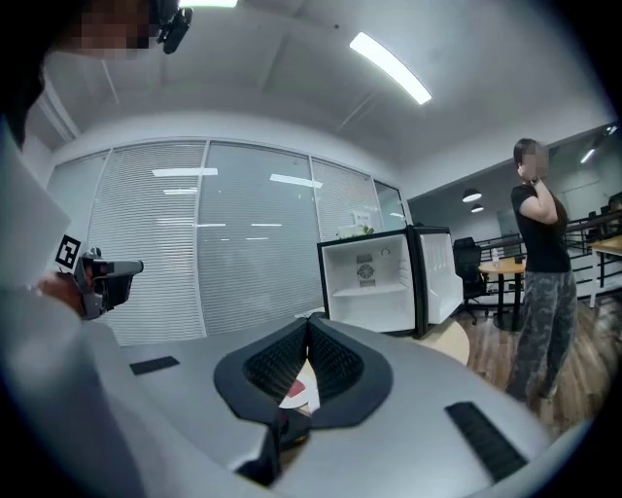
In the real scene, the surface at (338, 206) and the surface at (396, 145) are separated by 2.4 metres, point to point.
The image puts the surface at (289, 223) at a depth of 1.4 metres.
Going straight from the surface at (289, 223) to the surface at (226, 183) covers 0.7 metres.
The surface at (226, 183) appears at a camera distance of 1.1 metres.
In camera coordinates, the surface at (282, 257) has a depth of 1.3 metres.
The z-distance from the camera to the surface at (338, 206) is 1.7 metres.
